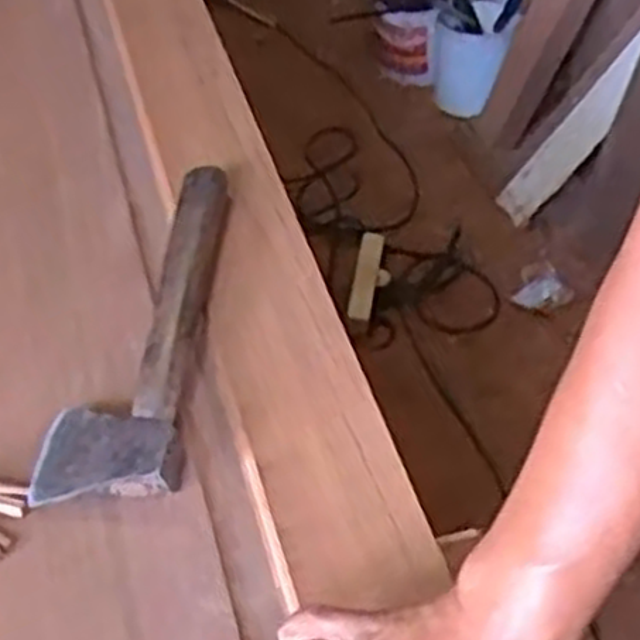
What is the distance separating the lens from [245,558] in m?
0.670

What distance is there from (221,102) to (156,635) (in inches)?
20.10

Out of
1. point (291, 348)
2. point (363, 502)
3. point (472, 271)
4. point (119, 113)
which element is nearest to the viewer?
point (363, 502)

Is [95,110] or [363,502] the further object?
[95,110]

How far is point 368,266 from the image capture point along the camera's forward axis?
187.1 centimetres

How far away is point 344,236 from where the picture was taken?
1937mm

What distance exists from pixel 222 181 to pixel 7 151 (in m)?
0.235

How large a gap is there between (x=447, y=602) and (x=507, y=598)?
39mm

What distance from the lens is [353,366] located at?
0.764 m

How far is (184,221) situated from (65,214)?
0.149 meters

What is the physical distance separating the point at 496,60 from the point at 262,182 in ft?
4.675

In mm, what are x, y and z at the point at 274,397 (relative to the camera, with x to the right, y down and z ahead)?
(-34, 57, 750)

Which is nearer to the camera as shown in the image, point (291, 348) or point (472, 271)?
point (291, 348)

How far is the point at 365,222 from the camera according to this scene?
197.0 cm

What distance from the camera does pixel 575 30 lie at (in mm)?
1987

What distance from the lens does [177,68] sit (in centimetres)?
101.5

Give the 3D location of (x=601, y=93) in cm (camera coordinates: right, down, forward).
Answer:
(50.3, -40.8, 184.0)

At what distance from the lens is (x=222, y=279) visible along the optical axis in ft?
2.719

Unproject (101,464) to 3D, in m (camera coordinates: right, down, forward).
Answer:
(-0.153, 0.100, 0.699)

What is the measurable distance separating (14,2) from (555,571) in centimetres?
96.7

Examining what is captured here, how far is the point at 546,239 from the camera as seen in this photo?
189.7 centimetres

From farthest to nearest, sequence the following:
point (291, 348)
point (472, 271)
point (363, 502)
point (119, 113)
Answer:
1. point (472, 271)
2. point (119, 113)
3. point (291, 348)
4. point (363, 502)
